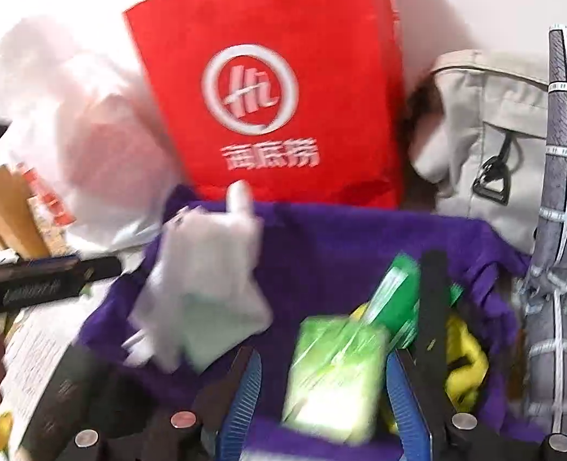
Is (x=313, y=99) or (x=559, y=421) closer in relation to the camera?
(x=559, y=421)

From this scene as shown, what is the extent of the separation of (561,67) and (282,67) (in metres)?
0.202

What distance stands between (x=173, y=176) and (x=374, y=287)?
0.894 feet

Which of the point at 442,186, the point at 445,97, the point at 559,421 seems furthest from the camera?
the point at 442,186

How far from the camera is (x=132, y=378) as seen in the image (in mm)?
217

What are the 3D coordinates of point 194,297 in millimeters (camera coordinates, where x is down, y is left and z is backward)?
(51, 71, -255)

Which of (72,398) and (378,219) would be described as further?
(378,219)

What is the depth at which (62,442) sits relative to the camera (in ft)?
0.532

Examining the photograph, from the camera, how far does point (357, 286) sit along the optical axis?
0.276 metres

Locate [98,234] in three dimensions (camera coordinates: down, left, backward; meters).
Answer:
(-0.001, 0.235, -0.379)

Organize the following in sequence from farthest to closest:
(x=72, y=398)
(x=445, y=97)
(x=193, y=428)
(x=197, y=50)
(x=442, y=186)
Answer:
(x=442, y=186), (x=197, y=50), (x=445, y=97), (x=72, y=398), (x=193, y=428)

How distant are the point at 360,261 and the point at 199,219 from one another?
144 mm

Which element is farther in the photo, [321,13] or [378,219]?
[378,219]

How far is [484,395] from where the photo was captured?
0.151 meters

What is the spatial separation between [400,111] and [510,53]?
117 millimetres

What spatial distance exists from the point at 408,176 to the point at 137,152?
300mm

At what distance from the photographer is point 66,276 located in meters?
0.159

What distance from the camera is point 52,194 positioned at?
12.82 inches

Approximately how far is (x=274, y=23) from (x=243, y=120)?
0.310 ft

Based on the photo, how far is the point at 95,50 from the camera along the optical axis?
40.3 centimetres

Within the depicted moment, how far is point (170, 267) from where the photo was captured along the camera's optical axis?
0.245 metres

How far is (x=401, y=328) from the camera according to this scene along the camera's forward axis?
0.674 feet

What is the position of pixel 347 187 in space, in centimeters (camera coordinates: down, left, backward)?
(-4.0, -5.7, -30.2)
